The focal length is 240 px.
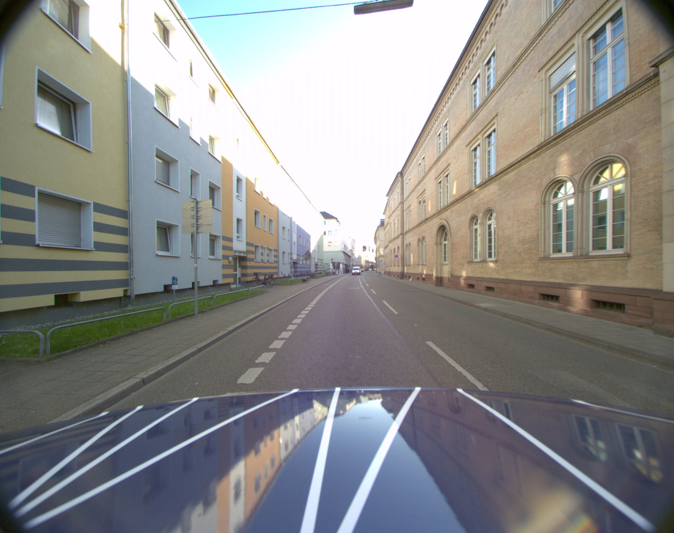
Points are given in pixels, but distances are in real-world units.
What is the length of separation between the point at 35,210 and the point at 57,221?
0.58 metres

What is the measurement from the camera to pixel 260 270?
763 inches

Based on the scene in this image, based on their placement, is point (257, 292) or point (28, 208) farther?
point (257, 292)

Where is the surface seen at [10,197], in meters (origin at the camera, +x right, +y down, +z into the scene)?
(-6.94, -1.51, 5.00)

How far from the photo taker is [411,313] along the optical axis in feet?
28.2

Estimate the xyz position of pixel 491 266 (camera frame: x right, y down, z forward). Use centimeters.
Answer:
(764, -15, 1178)

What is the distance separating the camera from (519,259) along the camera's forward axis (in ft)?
32.2

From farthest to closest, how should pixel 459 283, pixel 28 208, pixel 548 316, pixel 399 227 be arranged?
pixel 399 227, pixel 459 283, pixel 548 316, pixel 28 208

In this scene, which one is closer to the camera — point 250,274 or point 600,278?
point 600,278

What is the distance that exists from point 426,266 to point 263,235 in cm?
1489

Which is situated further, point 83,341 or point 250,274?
point 250,274

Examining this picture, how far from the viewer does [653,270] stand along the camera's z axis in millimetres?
5490

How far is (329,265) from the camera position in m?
66.5

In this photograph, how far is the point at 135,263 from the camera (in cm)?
811

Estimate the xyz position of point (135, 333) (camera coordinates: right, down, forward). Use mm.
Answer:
(-4757, 1497, 5542)

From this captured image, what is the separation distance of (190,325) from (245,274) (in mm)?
10752

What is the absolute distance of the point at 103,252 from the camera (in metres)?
7.00

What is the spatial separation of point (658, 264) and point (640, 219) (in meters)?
1.14

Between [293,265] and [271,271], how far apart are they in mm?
9296

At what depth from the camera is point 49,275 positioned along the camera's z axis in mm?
5704

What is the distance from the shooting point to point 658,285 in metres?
5.41

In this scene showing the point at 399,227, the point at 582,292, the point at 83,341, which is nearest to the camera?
the point at 83,341

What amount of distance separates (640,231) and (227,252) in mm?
16297
